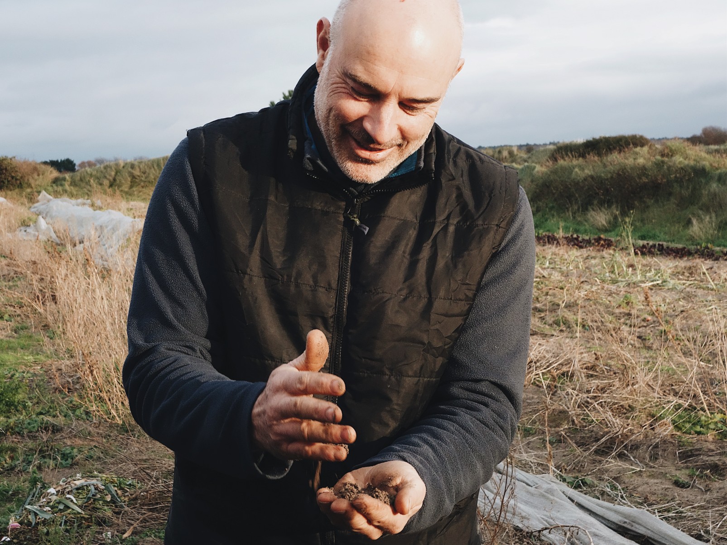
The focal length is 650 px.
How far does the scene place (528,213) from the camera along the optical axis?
204 centimetres

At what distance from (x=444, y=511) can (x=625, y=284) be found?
711 centimetres

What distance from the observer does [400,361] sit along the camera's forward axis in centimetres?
182

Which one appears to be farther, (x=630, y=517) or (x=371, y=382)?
(x=630, y=517)

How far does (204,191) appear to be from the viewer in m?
1.83

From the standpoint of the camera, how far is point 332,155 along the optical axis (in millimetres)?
1886

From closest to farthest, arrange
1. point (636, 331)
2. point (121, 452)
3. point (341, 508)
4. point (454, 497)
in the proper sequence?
point (341, 508) → point (454, 497) → point (121, 452) → point (636, 331)

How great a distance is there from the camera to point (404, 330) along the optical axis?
5.99ft

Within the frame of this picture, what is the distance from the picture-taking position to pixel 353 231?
72.8 inches

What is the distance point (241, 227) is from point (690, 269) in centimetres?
888

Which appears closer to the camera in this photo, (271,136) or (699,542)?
(271,136)

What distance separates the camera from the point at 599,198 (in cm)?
1944

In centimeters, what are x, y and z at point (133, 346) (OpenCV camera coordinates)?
(-62, 20, 175)

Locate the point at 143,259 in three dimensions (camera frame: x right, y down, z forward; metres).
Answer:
(-0.62, -0.04, 1.82)

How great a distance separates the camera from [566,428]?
182 inches

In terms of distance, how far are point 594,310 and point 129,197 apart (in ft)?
73.3

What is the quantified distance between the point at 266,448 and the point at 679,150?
68.9 feet

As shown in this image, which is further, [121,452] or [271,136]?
[121,452]

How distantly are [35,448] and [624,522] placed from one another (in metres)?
3.62

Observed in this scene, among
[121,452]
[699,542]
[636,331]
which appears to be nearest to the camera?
[699,542]

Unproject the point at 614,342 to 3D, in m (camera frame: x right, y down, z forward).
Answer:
(1.98, 0.55, 5.09)

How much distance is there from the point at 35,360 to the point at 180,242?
16.1ft

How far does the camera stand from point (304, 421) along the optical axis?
1323 millimetres
